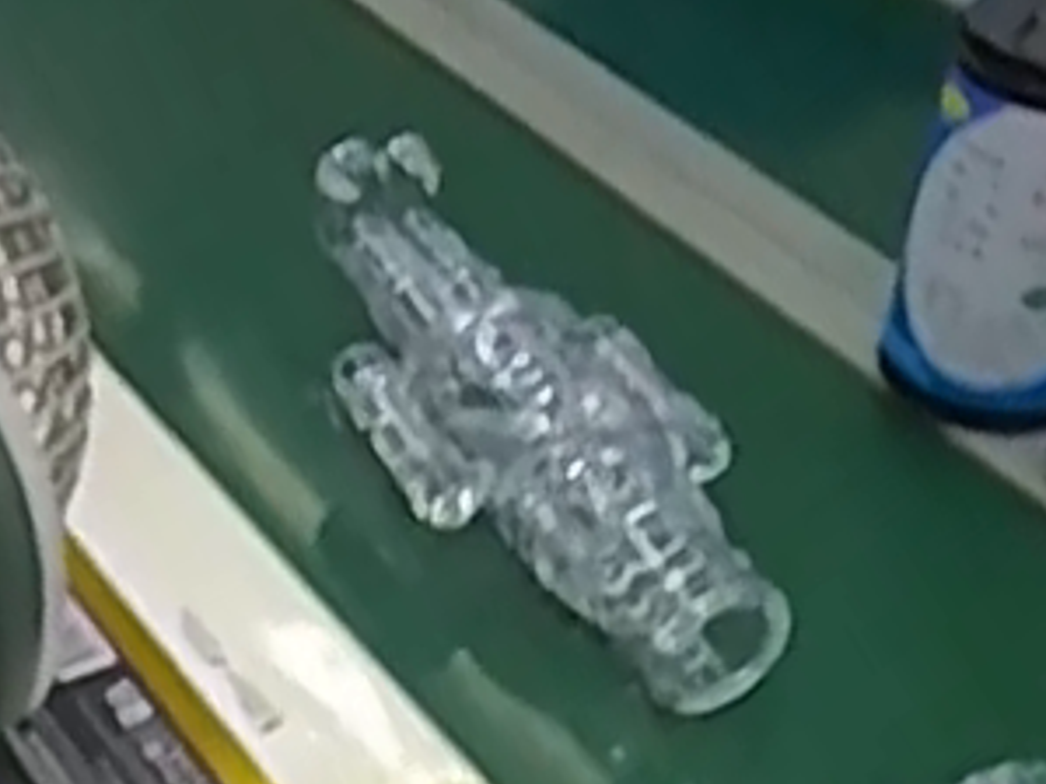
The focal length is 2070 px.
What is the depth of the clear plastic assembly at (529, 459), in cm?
78.7
